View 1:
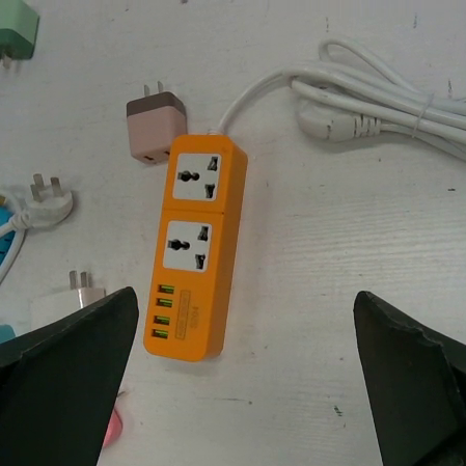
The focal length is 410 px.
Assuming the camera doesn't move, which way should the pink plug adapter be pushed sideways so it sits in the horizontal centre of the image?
right

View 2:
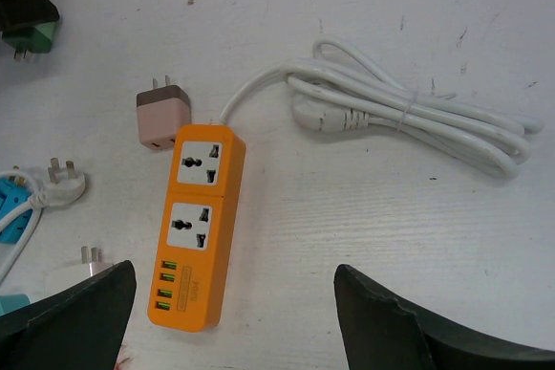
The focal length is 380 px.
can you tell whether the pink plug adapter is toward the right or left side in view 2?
left

